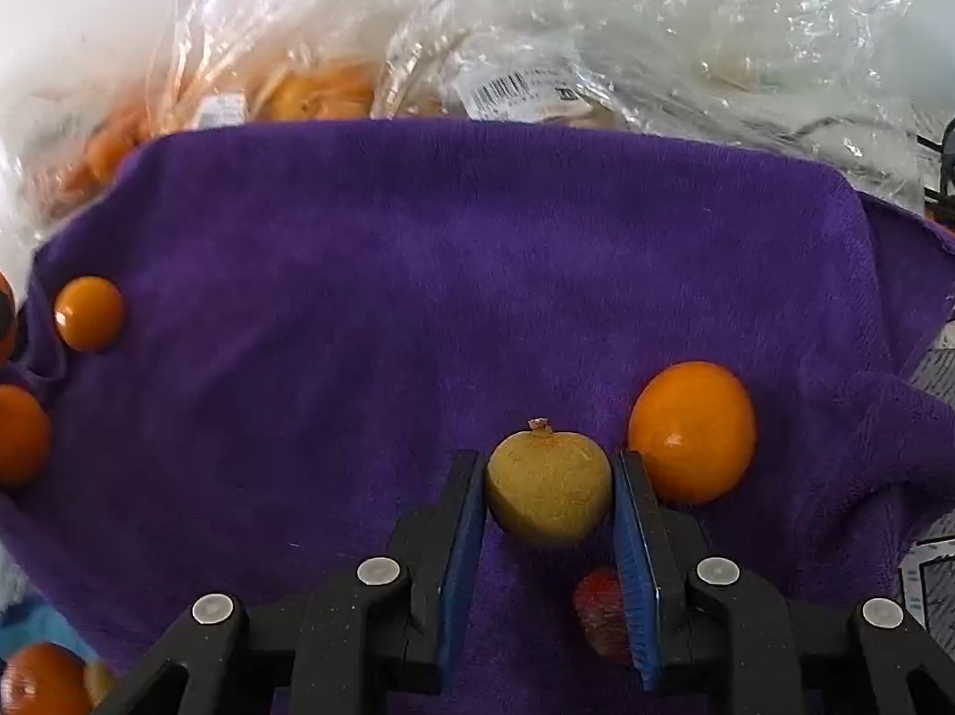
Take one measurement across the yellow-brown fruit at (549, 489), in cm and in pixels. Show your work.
Actual size ≈ 2.5 cm
Endpoints: (549, 428), (549, 548)
Size in pixels = 548 - 428 = 120 px
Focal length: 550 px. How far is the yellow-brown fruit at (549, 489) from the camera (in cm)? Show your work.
Depth = focal length * actual size / size in pixels = 550 * 2.5 / 120 = 11.5 cm
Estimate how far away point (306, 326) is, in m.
0.18
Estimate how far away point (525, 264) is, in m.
0.19
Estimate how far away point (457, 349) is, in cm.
16.8
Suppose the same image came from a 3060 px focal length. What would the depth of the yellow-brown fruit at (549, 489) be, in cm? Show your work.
Depth = focal length * actual size / size in pixels = 3060 * 2.5 / 120 = 63.8 cm
